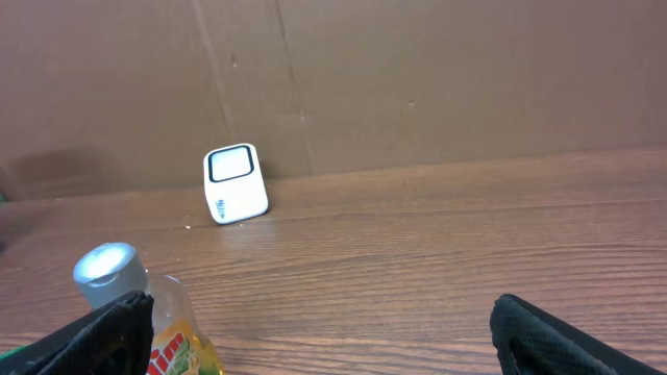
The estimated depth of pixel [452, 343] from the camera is 28.6 centimeters.
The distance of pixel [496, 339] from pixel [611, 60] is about 60.2 centimeters.
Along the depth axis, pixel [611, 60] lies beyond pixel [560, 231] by 11.0 centimeters.
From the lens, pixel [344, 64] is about 56.5 centimeters away.
